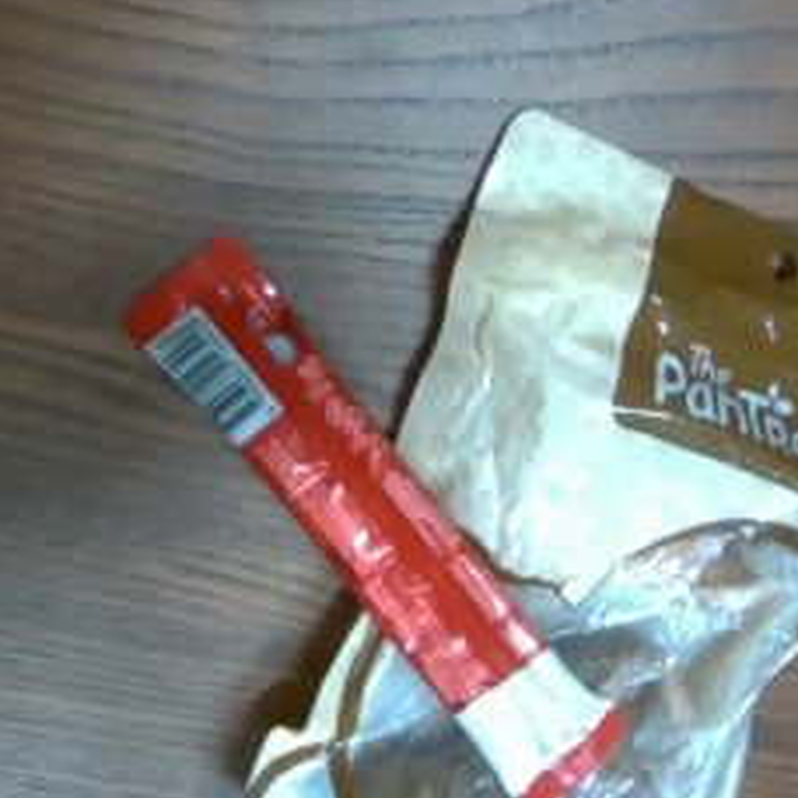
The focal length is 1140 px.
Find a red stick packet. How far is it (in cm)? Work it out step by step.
Pixel: (211, 323)
Edges: (173, 274), (583, 780)
Apparent span = √((583 - 173)² + (780 - 274)²) = 651 px
Actual span ≈ 15.7 cm
Depth = focal length × actual span / apparent span = 1140 × 15.7 / 651 = 27.5 cm
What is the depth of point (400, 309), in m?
0.274
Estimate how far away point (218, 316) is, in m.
0.264
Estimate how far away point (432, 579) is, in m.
0.269
